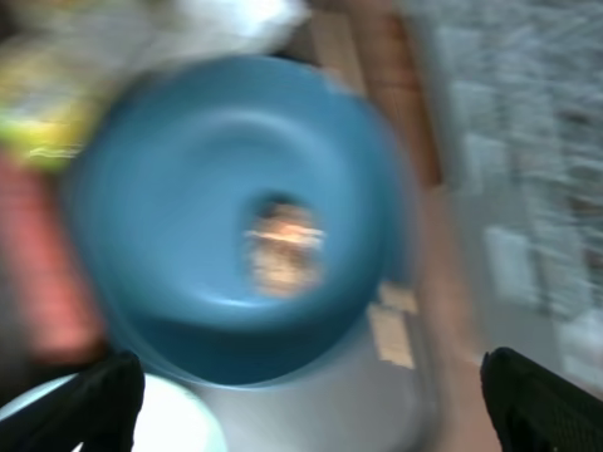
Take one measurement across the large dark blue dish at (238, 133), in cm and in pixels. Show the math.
Physical size ~ 20.3 cm
Opposite edges: (188, 70), (301, 367)
Apparent size = sqrt((301 - 188)**2 + (367 - 70)**2) = 318 px
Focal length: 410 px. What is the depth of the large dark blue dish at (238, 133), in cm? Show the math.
Depth = focal length * physical size / apparent size = 410 * 20.3 / 318 = 26.2 cm
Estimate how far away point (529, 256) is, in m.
0.289
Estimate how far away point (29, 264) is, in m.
0.243
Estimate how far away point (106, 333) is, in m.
0.250
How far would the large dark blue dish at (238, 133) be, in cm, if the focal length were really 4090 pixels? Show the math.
Depth = focal length * physical size / apparent size = 4090 * 20.3 / 318 = 261.1 cm
